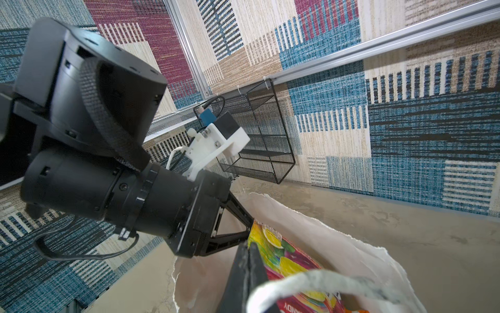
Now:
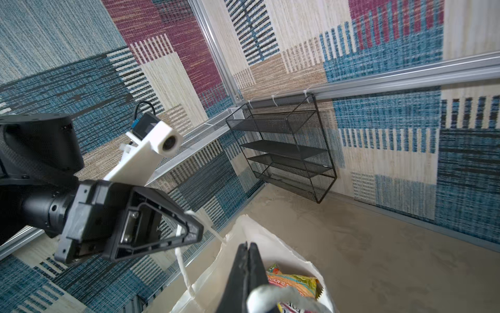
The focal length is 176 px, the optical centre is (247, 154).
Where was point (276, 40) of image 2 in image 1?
[240, 35]
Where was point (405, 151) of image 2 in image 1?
[346, 129]
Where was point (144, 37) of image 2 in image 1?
[115, 21]
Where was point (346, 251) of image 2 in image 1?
hidden
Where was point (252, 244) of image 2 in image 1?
on the gripper
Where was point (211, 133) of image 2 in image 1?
[178, 123]
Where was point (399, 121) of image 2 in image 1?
[339, 102]
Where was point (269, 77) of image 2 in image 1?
[235, 71]
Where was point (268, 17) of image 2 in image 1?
[233, 14]
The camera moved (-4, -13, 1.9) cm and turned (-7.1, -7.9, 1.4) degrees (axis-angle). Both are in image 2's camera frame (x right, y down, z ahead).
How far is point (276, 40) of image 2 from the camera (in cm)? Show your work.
In image 1: (240, 35)
Lens distortion: small, but non-square pixels can throw off triangulation
Depth by eye: about 52.1 cm
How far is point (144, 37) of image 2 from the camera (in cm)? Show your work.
In image 1: (115, 21)
Lens distortion: small, but non-square pixels can throw off triangulation
Depth by eye: about 59.4 cm
